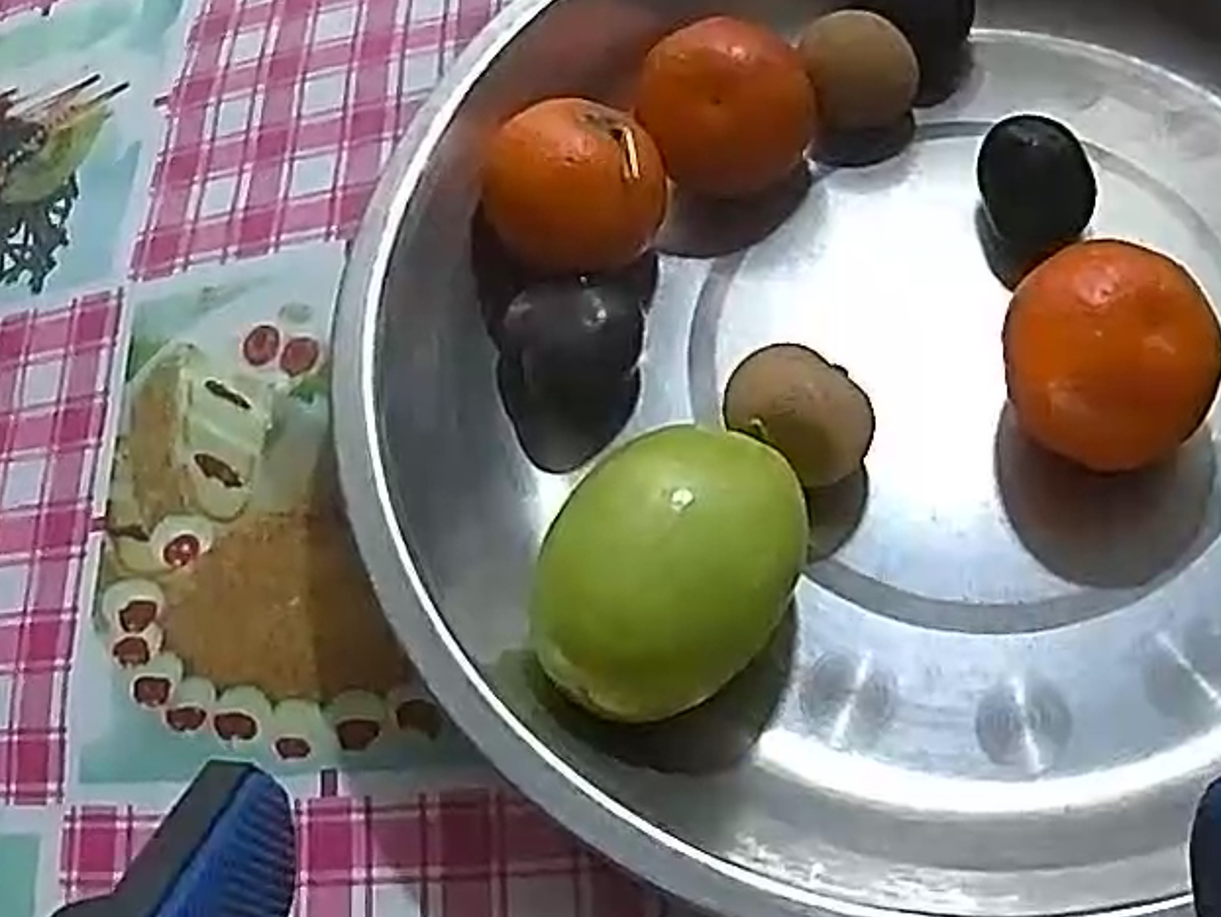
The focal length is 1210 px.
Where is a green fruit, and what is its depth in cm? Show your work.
Position in the image: (668, 564)
Edges: (574, 700), (758, 441)
Apparent size = sqrt((758 - 574)**2 + (700 - 441)**2) = 318 px
Actual size ~ 5.0 cm
Depth = focal length * actual size / apparent size = 1210 * 5.0 / 318 = 19.0 cm
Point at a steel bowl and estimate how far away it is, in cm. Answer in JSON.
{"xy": [996, 705], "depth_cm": 19.8}
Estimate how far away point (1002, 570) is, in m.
0.209
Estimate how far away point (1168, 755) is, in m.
0.189
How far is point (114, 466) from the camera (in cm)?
24.4
